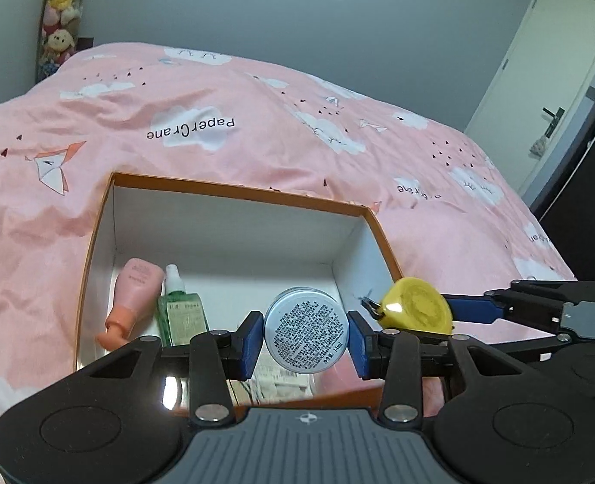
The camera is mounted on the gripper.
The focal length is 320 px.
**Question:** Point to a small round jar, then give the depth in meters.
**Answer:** (305, 330), 0.134 meters

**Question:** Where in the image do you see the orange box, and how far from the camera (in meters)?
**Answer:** (99, 232), 0.231 meters

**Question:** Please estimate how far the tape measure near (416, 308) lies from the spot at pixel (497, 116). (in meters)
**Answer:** roughly 2.656 meters

